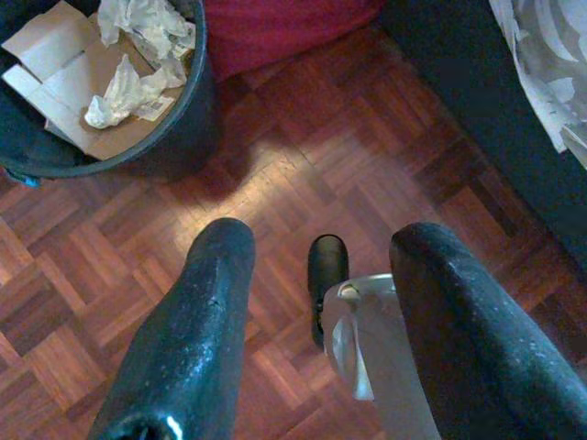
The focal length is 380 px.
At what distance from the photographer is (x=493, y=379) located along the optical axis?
58 mm

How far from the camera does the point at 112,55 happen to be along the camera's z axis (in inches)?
19.76

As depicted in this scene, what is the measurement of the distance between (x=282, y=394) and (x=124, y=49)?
597mm

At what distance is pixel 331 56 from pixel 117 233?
49.6cm

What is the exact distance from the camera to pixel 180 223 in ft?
2.151

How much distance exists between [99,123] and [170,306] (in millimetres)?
516

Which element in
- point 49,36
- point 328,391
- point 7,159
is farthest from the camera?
point 328,391

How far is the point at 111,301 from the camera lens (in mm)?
651

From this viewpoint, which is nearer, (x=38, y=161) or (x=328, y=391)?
(x=38, y=161)

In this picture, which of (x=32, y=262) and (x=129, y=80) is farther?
(x=32, y=262)

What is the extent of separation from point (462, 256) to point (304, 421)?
656 mm

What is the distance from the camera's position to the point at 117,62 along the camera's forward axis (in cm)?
50.5

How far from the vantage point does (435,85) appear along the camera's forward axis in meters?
0.643

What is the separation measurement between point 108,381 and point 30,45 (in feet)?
1.759

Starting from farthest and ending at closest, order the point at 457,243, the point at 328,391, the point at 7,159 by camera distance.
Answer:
the point at 328,391 > the point at 7,159 > the point at 457,243

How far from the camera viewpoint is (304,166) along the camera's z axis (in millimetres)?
656

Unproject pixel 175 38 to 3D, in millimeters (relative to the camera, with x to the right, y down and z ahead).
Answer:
(-159, -244, 488)

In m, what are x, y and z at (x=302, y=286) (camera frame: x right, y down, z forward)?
(0.012, 0.116, 0.649)

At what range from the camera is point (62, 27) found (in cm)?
47.2

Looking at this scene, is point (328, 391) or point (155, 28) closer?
point (155, 28)

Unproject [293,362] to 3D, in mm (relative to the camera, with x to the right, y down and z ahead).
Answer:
(-2, 247, 642)

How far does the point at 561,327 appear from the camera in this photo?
2.114ft

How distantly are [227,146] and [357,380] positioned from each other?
47.1 centimetres
